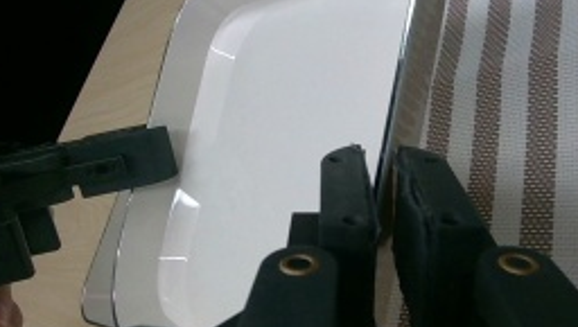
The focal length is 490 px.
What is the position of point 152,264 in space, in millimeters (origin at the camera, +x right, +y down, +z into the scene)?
(-57, 43, 214)

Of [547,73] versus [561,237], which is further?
[547,73]

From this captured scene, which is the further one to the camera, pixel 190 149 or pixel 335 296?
pixel 190 149

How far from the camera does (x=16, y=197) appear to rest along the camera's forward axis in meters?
0.196

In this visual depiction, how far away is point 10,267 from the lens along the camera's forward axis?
21.3 centimetres

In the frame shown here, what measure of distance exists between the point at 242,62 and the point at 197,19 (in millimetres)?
36

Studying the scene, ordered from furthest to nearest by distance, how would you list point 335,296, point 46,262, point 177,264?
1. point 46,262
2. point 177,264
3. point 335,296

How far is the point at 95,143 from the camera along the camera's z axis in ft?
0.676

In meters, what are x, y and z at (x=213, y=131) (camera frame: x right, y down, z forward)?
(-0.032, -0.014, 0.218)

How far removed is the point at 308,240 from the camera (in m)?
0.084

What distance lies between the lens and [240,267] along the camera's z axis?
7.06 inches

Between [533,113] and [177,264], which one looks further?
[177,264]

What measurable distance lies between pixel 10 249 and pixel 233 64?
119mm

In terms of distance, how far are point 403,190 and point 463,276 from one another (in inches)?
0.83

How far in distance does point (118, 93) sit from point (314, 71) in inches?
17.00

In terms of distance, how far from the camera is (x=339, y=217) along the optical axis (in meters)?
0.078

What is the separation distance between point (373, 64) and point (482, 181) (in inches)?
2.74

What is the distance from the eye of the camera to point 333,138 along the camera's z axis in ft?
0.530

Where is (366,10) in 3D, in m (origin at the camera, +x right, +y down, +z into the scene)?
(0.027, -0.053, 0.167)

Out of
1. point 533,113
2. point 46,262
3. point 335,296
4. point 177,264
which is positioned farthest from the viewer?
point 46,262

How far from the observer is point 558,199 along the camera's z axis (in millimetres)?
163

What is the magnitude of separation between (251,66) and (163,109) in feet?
0.161

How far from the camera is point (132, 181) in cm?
21.0
